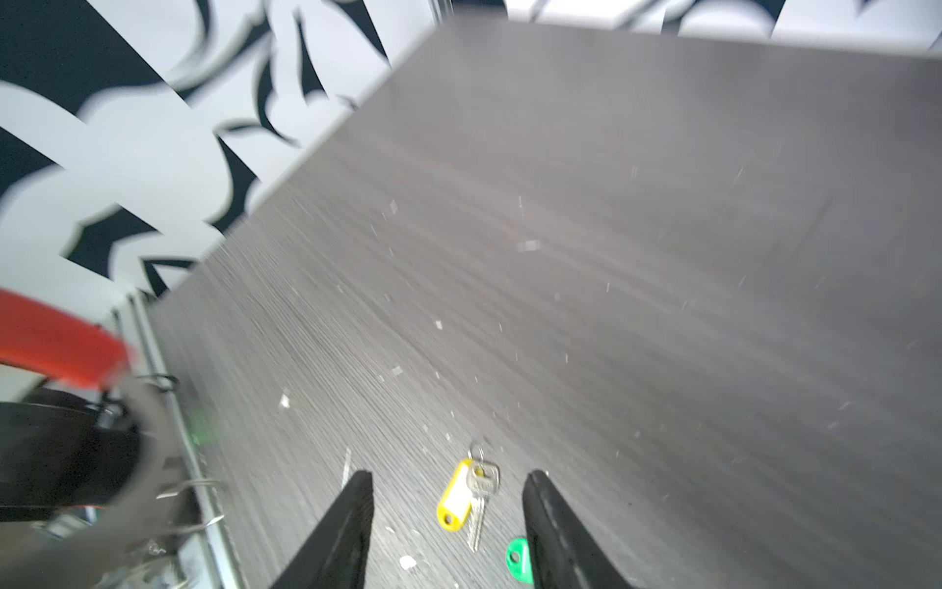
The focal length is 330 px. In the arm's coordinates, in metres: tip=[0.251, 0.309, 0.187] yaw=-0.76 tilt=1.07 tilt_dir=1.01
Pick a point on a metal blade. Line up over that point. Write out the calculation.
Metal blade: at (481, 490)
Where the gripper would land: (531, 505)
Error right in the picture ~ -0.036 m
Error up in the picture ~ 0.010 m
Picture right, in the arm's axes = (cos(yaw), sin(yaw)) = (cos(-0.76), sin(-0.76)) = (0.725, -0.689)
Picture up, in the arm's axes = (-sin(yaw), cos(yaw)) = (0.689, 0.725)
Move = error right * picture right + error up * picture up = -0.036 * (0.725, -0.689) + 0.010 * (0.689, 0.725) = (-0.019, 0.032) m
Goal = tip + move = (0.251, 0.309) + (-0.019, 0.032) = (0.232, 0.341) m
Distance to move = sqrt((-0.019)**2 + 0.032**2) = 0.037 m
Already lined up (within 0.02 m)? 0.037 >= 0.02, so no
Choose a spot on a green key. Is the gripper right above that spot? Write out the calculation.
Green key: at (519, 558)
Where the gripper would land: (531, 505)
Error right in the picture ~ -0.012 m
Error up in the picture ~ -0.029 m
Picture right, in the arm's axes = (cos(yaw), sin(yaw)) = (cos(-0.76), sin(-0.76)) = (0.725, -0.689)
Picture up, in the arm's axes = (-sin(yaw), cos(yaw)) = (0.689, 0.725)
Move = error right * picture right + error up * picture up = -0.012 * (0.725, -0.689) + (-0.029) * (0.689, 0.725) = (-0.029, -0.013) m
Goal = tip + move = (0.251, 0.309) + (-0.029, -0.013) = (0.222, 0.296) m
Distance to move = sqrt((-0.029)**2 + (-0.013)**2) = 0.032 m
Lined up (within 0.02 m)? 0.032 >= 0.02, so no
